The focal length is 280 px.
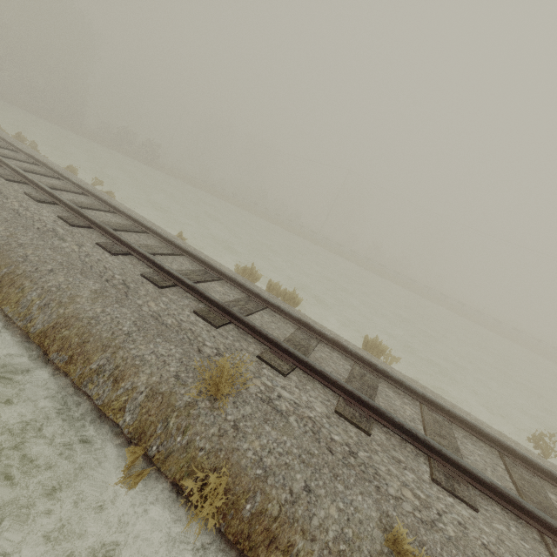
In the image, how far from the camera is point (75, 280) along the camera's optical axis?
461 cm

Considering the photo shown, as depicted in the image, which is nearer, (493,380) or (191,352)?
(191,352)

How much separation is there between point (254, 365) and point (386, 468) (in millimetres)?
2173

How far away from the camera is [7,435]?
10.4 feet

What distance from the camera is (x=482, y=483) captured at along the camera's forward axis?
375 cm

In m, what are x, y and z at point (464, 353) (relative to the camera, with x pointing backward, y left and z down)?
(-16.42, -10.96, 4.44)

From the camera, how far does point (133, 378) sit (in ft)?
11.4

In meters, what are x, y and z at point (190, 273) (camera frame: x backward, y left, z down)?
(-6.39, 2.03, -0.11)

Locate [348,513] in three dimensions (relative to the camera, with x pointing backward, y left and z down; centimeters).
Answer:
(-287, -72, 243)

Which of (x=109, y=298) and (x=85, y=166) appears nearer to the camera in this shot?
(x=109, y=298)

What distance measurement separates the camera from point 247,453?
3068mm

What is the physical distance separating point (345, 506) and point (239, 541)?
3.64 feet

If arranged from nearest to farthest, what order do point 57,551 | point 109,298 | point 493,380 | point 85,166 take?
point 57,551
point 109,298
point 493,380
point 85,166

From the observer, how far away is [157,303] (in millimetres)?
4805

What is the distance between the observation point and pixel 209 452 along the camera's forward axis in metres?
3.03

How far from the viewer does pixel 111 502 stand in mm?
2887

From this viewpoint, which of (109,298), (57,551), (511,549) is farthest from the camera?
(109,298)

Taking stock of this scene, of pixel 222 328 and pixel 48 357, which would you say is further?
pixel 222 328

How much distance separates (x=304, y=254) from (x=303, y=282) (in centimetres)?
982
